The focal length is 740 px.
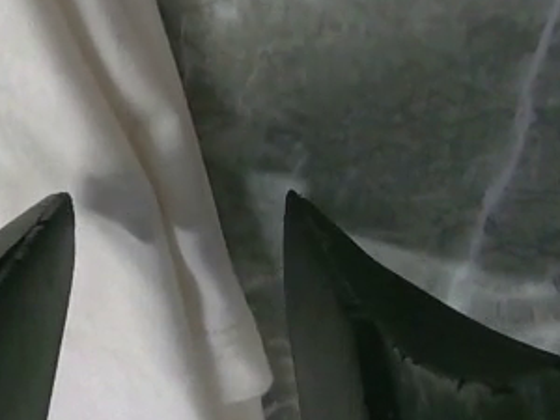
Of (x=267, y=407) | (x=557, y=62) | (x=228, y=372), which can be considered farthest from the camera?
(x=267, y=407)

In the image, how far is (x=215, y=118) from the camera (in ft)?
0.491

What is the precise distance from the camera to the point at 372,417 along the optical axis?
0.239 feet

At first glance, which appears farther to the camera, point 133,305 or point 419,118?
point 133,305

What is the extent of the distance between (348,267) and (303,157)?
0.047 m

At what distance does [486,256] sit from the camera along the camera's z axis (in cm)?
14.7

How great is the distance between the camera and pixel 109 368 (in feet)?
0.575

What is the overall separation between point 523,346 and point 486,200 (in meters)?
0.063

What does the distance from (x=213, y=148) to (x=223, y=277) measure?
28 millimetres

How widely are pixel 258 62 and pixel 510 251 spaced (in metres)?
0.059

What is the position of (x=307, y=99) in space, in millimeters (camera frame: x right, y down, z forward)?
(5, -21, 141)

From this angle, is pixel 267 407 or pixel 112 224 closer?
pixel 112 224

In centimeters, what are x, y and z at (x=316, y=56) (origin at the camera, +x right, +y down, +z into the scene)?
(0.7, -2.8, 13.5)

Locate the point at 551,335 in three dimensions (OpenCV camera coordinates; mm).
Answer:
(52, 24, 152)

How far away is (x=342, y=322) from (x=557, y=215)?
66 millimetres

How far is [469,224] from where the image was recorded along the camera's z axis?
0.474 feet

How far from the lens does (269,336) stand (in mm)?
179

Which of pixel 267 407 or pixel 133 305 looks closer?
pixel 133 305

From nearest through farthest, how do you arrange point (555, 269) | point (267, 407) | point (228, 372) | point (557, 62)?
point (557, 62) → point (555, 269) → point (228, 372) → point (267, 407)

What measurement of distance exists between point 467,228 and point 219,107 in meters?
0.053

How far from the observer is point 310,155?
14.7 centimetres

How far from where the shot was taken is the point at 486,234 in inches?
5.69

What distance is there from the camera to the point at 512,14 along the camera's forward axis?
12.0cm
